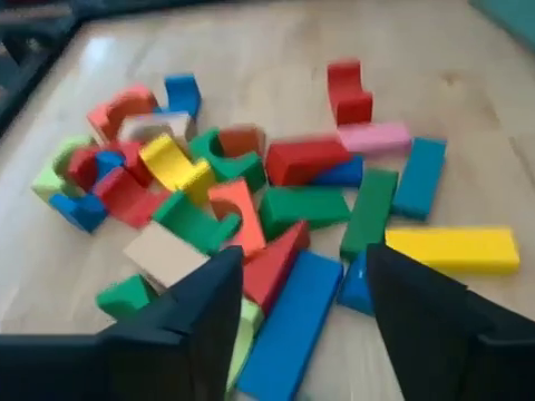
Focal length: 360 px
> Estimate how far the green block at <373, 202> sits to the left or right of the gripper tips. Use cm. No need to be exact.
My estimate is 6 centimeters to the right.
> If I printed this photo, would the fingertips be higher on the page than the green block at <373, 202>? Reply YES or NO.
NO.
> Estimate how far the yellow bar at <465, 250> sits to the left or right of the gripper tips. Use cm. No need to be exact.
My estimate is 11 centimeters to the right.
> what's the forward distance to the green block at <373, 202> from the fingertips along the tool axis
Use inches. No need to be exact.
About 5 inches, forward only.
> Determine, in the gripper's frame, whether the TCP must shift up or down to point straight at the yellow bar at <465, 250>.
You'd move down.
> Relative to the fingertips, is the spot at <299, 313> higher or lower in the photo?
The spot at <299, 313> is lower in the photo.
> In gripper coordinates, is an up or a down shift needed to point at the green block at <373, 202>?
Move down.
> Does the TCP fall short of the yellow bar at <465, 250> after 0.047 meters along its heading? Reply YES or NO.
YES
